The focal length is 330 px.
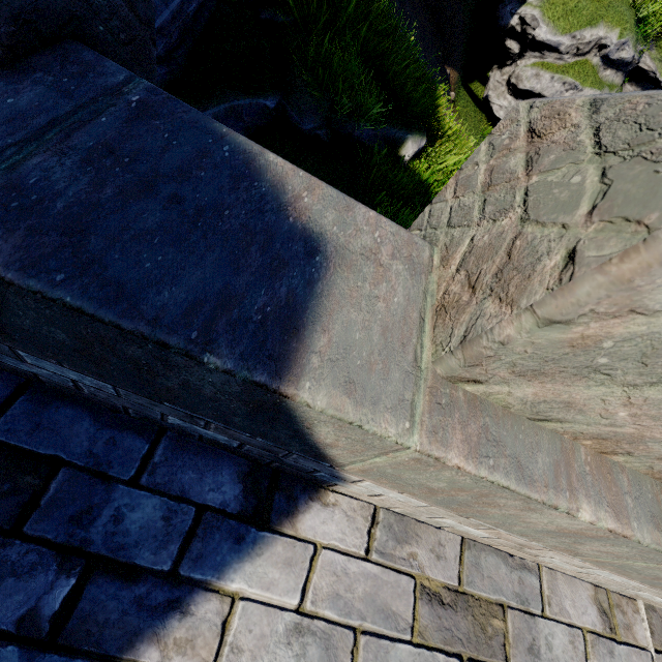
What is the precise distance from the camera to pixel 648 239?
65 centimetres

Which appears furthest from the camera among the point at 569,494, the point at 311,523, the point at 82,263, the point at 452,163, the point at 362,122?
the point at 452,163

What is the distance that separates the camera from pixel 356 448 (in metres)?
1.13

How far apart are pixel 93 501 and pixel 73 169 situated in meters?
1.34

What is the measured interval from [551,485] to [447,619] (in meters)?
1.26

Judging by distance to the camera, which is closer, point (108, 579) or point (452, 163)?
point (108, 579)

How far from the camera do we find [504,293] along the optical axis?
3.19 ft

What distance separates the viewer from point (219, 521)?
1.60 metres

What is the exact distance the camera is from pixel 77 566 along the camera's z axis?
4.42 ft

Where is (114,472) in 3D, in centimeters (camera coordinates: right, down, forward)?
(-99, 64, 151)

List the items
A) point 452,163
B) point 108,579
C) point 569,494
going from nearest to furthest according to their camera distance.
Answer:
point 569,494
point 108,579
point 452,163

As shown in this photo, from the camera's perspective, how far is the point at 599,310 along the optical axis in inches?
30.1

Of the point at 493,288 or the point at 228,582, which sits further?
the point at 228,582

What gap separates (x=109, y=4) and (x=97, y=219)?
104cm

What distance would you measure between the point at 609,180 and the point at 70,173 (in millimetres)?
1424

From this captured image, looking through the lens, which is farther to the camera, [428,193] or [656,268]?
[428,193]

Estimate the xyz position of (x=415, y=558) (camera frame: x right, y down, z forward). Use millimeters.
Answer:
(484, 1304, 1900)

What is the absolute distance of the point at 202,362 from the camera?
0.87 meters

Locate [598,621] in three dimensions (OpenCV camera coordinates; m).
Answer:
(1.77, 1.92, 2.19)

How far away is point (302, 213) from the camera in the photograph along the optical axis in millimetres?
1258

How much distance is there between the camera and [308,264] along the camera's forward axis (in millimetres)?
1155

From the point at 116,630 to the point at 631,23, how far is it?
2111 centimetres

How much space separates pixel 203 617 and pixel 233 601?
0.43 feet
